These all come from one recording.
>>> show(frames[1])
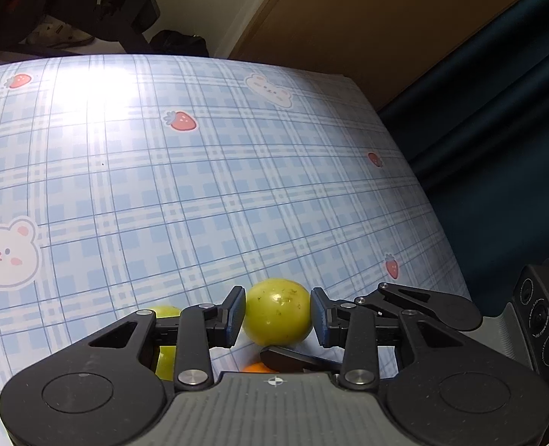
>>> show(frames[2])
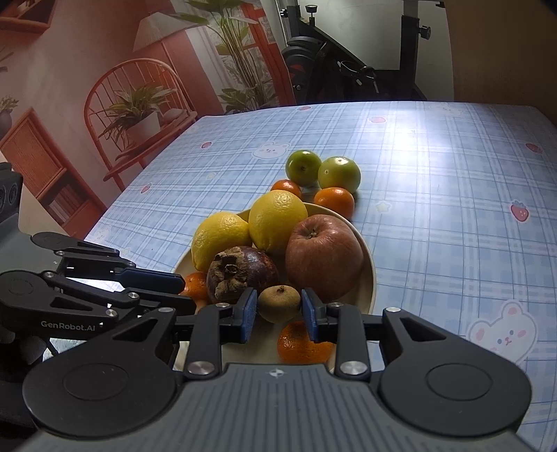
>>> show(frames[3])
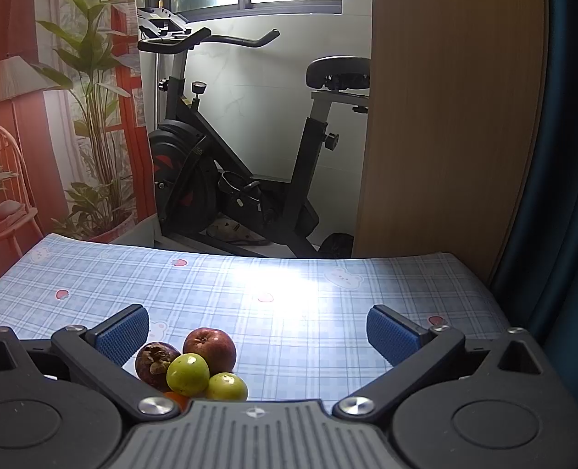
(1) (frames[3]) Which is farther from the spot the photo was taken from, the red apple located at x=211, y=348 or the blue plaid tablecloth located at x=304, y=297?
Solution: blue plaid tablecloth
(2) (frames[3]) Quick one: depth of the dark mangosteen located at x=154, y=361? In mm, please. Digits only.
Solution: 331
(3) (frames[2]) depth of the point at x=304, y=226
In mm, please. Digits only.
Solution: 190
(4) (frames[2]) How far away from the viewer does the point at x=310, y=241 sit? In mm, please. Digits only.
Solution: 176
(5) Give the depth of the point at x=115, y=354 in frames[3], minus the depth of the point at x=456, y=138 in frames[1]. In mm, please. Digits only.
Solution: -326
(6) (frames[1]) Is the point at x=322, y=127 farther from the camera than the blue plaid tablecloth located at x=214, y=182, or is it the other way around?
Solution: point at x=322, y=127
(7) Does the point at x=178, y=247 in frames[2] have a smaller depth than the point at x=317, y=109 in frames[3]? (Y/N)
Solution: Y
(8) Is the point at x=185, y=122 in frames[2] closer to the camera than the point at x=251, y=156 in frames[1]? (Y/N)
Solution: N
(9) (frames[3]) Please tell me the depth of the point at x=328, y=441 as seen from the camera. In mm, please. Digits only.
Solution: 50
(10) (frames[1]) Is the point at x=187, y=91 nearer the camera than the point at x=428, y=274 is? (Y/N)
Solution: Y
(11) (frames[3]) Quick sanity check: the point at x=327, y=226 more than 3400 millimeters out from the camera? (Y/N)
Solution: N
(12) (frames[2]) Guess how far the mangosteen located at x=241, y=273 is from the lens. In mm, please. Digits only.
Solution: 174
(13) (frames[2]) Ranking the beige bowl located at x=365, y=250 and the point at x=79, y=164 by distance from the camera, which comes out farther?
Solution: point at x=79, y=164
